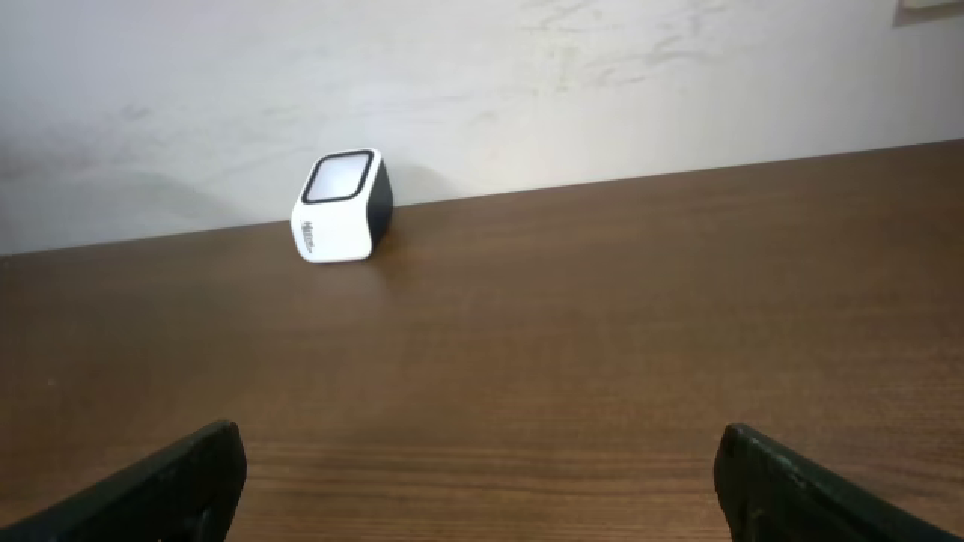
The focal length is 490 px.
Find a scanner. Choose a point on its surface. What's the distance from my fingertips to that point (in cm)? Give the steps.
Where the fingertips would meet: pixel (476, 448), depth ≈ 9.5 cm
Scanner: pixel (338, 208), depth ≈ 51.8 cm
Forward = object depth - fingertip depth = 51.8 - 9.5 = 42.3 cm
Right of the fingertips ≈ -14.8 cm
Down from the fingertips ≈ -9.9 cm
Distance = √(forward² + right² + down²) = √(42.3² + (-14.8)² + (-9.9)²) = 45.9 cm
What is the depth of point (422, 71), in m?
0.562
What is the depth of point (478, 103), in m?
0.572
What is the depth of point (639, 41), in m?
0.515
